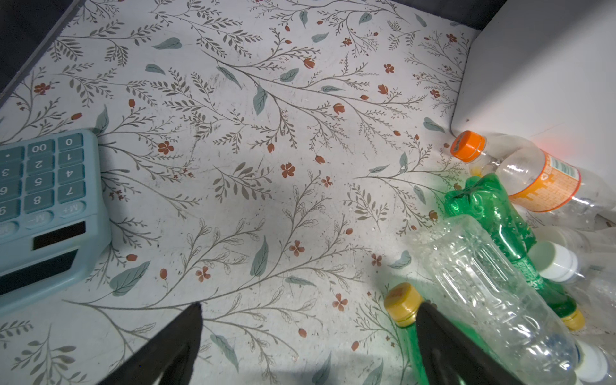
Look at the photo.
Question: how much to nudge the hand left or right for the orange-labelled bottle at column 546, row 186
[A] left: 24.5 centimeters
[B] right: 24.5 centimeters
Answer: B

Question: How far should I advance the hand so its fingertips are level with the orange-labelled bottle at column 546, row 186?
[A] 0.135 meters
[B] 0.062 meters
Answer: A

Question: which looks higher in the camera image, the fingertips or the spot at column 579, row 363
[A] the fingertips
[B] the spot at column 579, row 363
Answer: A

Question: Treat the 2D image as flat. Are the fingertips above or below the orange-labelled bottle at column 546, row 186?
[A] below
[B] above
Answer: A

